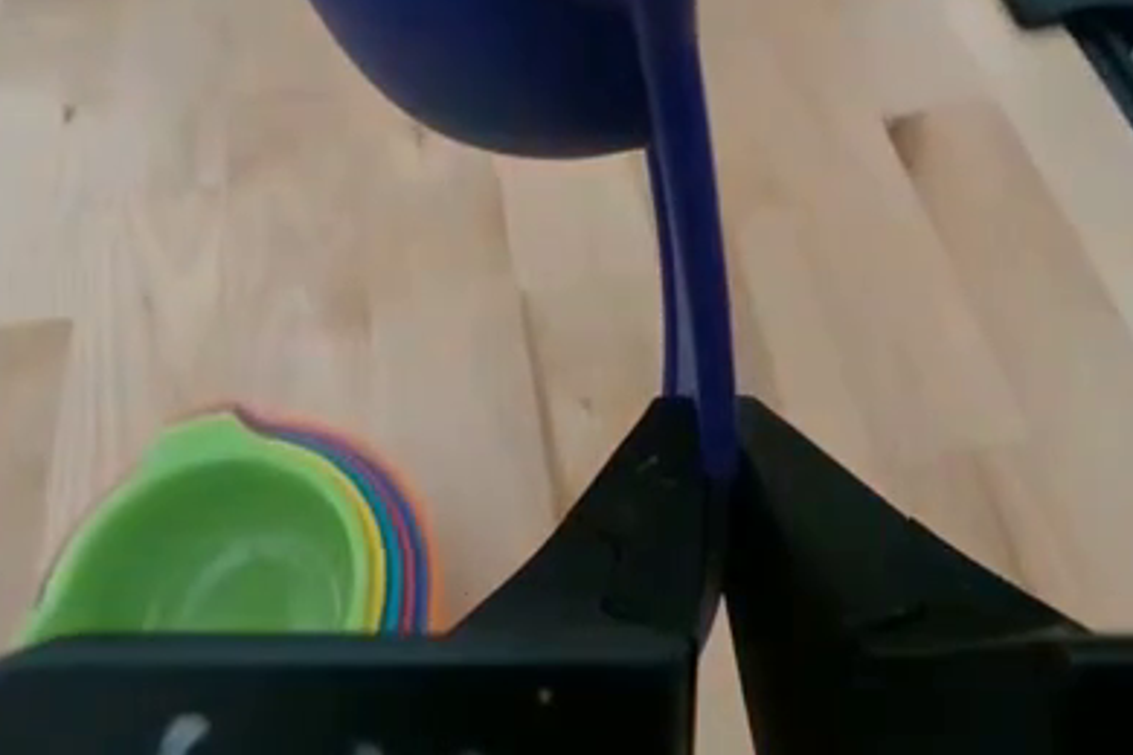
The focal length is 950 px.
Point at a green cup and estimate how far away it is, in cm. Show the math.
Position in the image: (222, 544)
Edges: (78, 530), (369, 520)
Size in pixels = sqrt((369 - 78)**2 + (530 - 520)**2) = 291 px
Real size ~ 5.7 cm
Distance from the camera = focal length * real size / size in pixels = 950 * 5.7 / 291 = 18.6 cm
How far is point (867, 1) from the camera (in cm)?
37.6
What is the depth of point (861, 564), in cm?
6.7
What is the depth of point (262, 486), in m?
0.20
